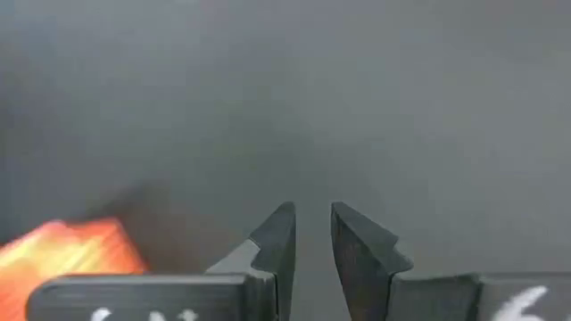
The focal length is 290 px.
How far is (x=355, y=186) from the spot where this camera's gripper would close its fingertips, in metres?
0.120

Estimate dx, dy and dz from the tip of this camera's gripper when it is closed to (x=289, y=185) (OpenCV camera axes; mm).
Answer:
(-9, -3, 109)

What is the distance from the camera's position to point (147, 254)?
8.50 inches

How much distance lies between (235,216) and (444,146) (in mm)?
170

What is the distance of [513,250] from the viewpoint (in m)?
0.238

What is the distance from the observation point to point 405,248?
6.9 centimetres

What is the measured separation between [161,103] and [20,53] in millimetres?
96

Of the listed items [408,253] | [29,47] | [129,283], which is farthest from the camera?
[29,47]

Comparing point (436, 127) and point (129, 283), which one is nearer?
point (129, 283)

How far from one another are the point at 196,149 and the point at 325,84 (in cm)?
10.5

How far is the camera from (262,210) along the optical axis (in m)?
0.219

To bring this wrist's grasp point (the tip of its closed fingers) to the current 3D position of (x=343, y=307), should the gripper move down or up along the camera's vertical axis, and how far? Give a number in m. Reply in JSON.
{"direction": "down", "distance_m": 0.097}

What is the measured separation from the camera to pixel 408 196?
0.742ft

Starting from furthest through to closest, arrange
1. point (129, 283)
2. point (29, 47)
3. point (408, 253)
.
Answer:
point (29, 47)
point (408, 253)
point (129, 283)

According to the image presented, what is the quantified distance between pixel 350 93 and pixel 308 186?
3.01 inches

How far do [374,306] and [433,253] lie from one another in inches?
7.82

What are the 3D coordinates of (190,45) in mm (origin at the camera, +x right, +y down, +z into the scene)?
(-68, -83, 201)

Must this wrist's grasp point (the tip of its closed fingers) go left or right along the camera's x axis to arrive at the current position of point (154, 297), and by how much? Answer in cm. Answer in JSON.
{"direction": "left", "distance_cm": 2.7}

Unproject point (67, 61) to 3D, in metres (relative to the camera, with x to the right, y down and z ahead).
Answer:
(-0.152, -0.070, 0.196)

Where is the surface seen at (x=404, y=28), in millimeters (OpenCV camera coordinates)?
(86, -99, 211)

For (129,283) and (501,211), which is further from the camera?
(501,211)

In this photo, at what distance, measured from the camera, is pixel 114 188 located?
209mm

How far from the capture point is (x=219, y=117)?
0.209 meters

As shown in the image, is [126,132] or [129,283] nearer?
[129,283]

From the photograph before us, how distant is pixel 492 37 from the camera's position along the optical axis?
0.712ft

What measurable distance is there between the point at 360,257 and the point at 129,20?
0.706 ft

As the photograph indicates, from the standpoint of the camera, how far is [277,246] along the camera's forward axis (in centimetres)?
6.9
